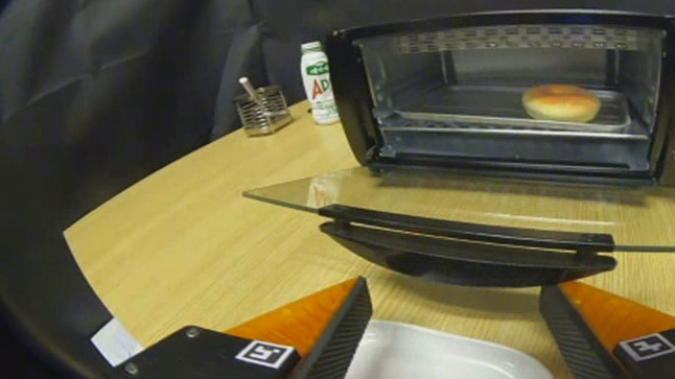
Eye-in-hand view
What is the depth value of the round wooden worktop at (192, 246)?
Looks like 351 millimeters.
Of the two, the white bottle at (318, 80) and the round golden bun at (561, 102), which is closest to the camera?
Going with the round golden bun.
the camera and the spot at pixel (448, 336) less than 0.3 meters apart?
yes
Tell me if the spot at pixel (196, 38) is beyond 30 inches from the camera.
yes
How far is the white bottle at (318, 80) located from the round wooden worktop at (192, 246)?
~437 millimeters
